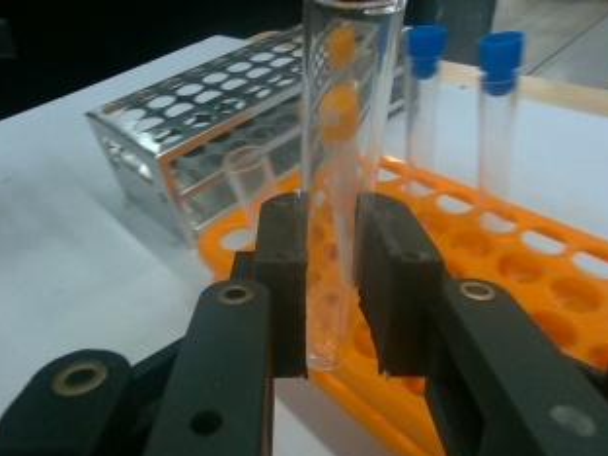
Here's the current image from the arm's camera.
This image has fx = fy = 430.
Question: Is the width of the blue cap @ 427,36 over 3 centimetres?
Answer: no

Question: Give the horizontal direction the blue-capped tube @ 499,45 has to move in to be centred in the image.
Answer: left

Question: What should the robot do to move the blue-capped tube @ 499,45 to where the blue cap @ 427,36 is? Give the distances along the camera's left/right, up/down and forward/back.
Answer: left: 1.8 centimetres, then up: 1.6 centimetres, then forward: 2.7 centimetres

